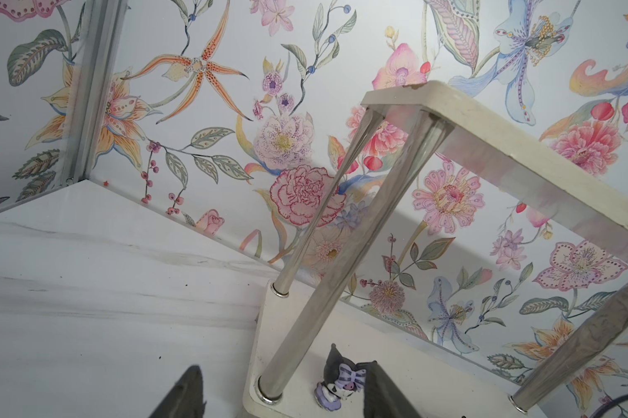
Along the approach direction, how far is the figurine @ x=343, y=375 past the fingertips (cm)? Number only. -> 11.7
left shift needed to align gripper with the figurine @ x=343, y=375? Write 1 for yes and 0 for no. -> 0
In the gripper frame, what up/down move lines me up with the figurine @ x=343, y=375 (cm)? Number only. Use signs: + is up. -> -15.8
